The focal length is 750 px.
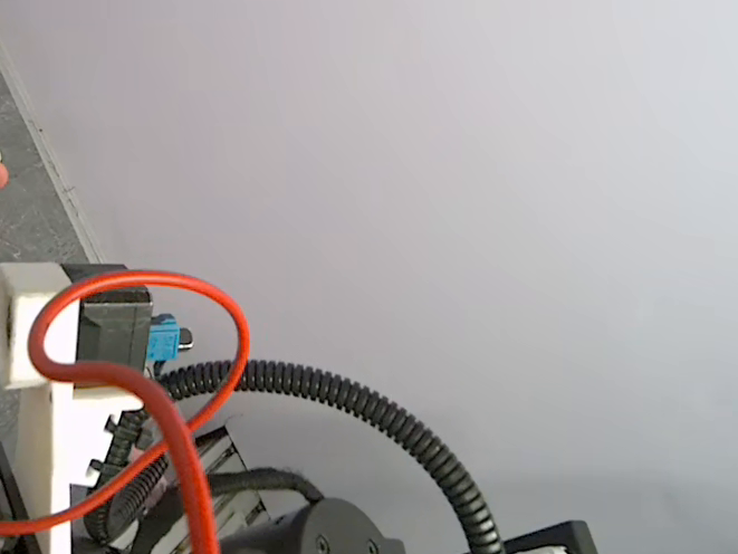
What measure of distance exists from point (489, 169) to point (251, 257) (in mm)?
229

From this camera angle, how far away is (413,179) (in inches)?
25.97

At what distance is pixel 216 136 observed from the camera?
2.293 ft

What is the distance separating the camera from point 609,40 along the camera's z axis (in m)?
0.59

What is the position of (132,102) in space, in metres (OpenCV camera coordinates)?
(-0.237, -0.164, 0.715)

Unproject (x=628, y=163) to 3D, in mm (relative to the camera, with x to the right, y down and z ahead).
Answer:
(183, -83, 613)

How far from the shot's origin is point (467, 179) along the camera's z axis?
648 millimetres

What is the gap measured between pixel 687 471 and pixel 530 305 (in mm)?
155

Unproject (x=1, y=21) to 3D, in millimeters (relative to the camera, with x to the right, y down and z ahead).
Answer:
(-380, -248, 704)

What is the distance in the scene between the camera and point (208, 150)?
0.70 meters

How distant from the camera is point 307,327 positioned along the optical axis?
2.367ft

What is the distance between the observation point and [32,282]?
0.22m

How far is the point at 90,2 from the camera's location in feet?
2.30

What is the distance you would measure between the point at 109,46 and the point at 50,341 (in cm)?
56.9

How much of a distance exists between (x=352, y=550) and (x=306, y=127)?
458 millimetres

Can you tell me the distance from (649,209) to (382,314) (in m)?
0.22

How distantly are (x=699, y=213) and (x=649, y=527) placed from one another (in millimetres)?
234

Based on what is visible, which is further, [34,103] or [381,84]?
[34,103]

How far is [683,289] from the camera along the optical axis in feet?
2.06
